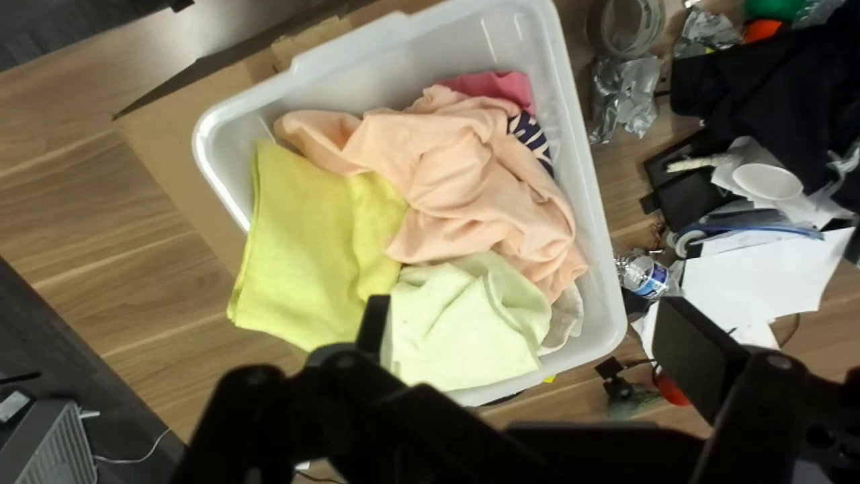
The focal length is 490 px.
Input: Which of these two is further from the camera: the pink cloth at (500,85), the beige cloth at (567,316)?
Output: The beige cloth is more distant.
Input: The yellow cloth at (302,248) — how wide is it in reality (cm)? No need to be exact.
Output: roughly 13 cm
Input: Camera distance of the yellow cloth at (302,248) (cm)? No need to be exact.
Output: It's 39 cm away.
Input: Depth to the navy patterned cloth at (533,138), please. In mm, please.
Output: I'd say 420 mm.
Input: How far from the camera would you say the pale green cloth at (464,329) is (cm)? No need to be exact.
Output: Its depth is about 42 cm.
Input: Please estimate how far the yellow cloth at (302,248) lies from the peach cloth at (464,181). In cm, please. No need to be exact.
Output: Somewhere around 14 cm.
